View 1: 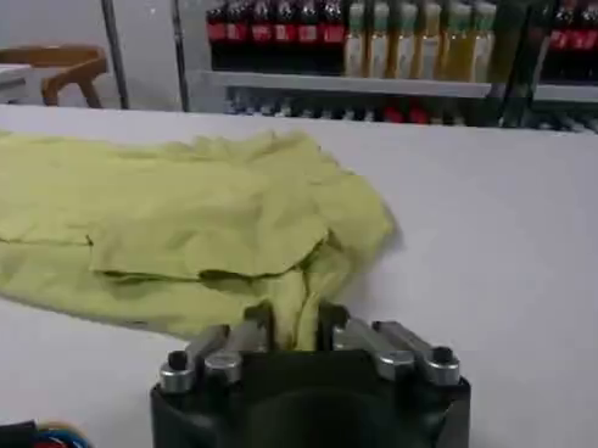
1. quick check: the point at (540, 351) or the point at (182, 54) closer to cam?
point at (540, 351)
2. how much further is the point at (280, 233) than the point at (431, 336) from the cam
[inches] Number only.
2.4
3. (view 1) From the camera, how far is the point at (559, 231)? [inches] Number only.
12.7
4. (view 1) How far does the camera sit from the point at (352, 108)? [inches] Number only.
58.0
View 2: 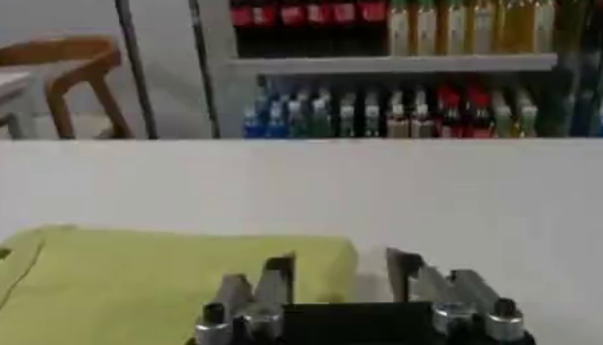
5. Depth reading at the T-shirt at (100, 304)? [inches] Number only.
12.2
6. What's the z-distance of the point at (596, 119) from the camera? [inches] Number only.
40.9
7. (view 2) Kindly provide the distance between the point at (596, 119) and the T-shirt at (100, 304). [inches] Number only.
45.5
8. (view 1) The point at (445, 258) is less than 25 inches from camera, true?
yes
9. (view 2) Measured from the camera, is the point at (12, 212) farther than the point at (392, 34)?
no
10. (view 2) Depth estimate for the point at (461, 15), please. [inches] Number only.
43.3
